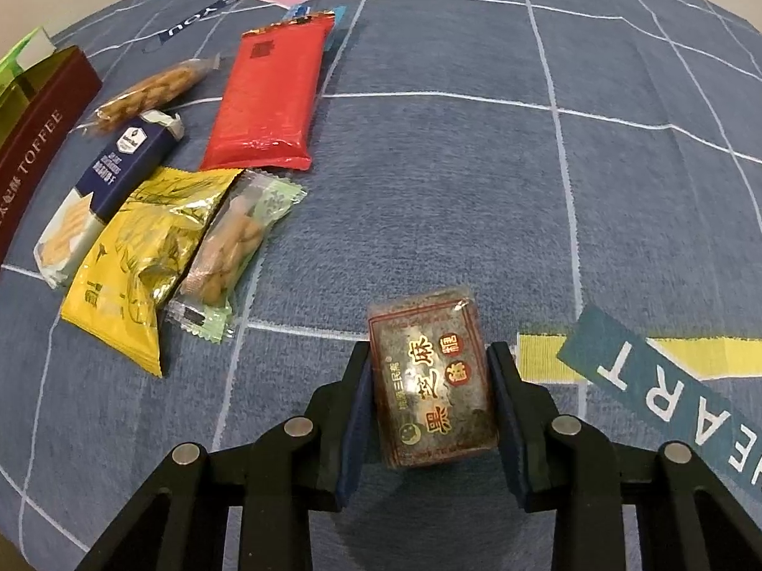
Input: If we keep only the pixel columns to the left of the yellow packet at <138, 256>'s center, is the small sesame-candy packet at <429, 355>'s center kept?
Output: no
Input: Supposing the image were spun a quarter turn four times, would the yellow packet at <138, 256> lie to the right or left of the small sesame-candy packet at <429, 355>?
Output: left
